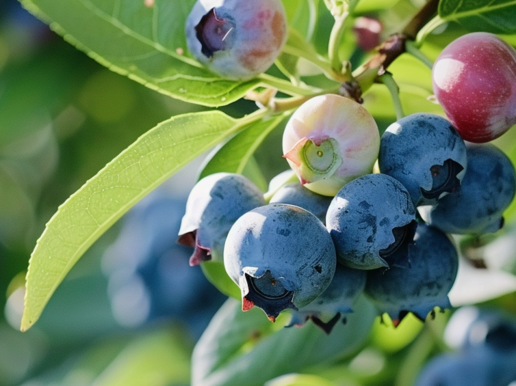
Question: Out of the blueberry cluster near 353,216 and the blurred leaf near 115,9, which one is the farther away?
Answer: the blurred leaf

